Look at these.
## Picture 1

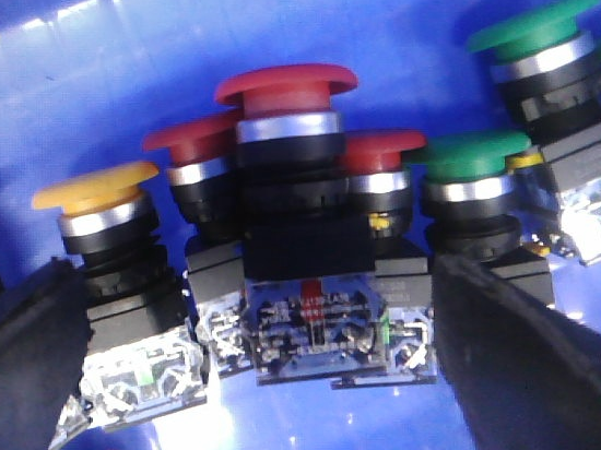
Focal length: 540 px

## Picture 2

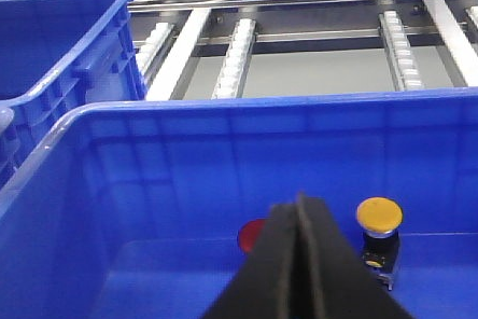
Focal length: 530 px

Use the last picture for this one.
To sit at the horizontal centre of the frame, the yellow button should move left.
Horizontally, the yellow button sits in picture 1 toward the left.
